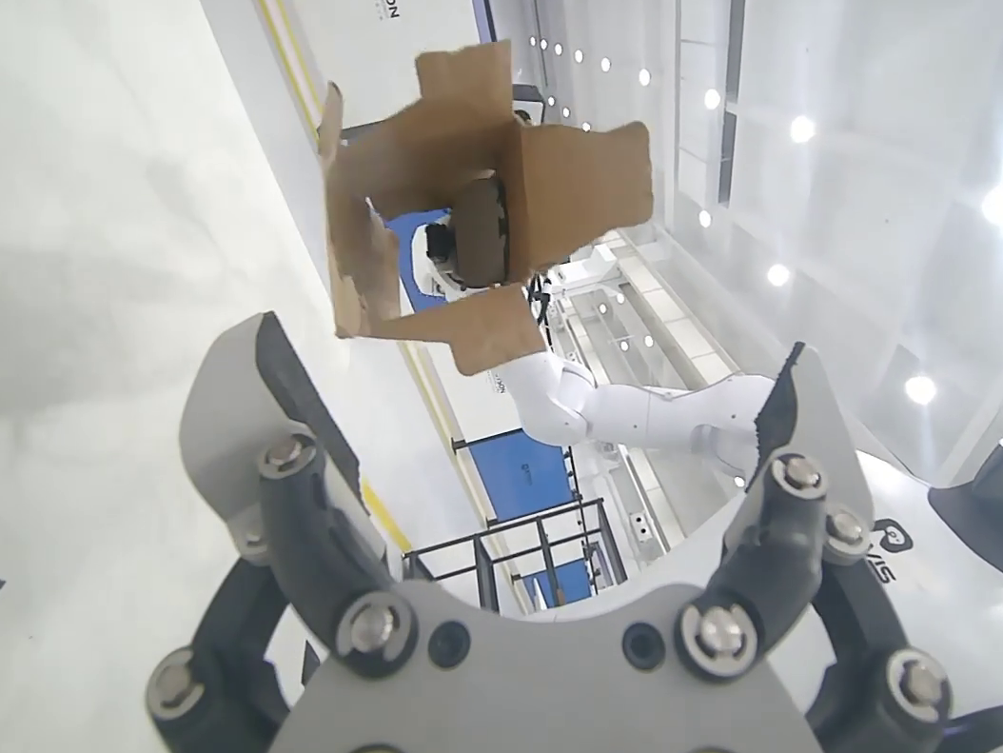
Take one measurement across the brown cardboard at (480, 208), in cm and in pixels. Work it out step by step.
Actual size ≈ 12.9 cm
Opposite edges: (328, 221), (651, 194)
Apparent size = √((651 − 328)² + (221 − 194)²) = 324 px
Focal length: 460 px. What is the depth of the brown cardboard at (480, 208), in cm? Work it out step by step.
Depth = focal length × actual size ÷ apparent size = 460 × 12.9 ÷ 324 = 18.3 cm
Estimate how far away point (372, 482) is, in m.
2.22
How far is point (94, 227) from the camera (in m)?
0.26
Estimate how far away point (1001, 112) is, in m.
2.89
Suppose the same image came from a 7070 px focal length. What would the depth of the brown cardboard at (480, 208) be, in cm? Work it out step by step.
Depth = focal length × actual size ÷ apparent size = 7070 × 12.9 ÷ 324 = 281.5 cm
